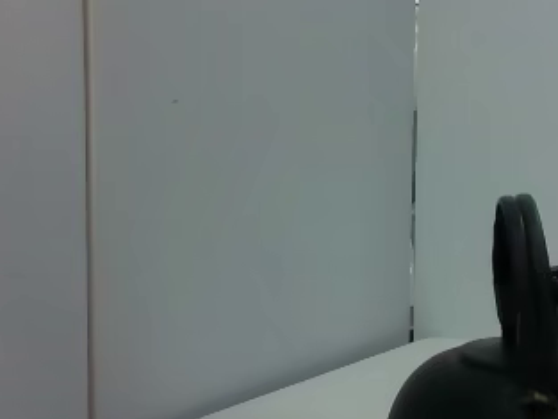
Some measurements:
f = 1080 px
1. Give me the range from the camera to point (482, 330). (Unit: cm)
93.3 centimeters.
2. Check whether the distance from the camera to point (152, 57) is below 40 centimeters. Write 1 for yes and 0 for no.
0
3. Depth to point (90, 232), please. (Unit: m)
0.630 meters.
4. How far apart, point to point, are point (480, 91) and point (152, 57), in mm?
345 millimeters.
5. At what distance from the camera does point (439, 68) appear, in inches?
36.3 inches.
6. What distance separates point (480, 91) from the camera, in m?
0.905 meters.
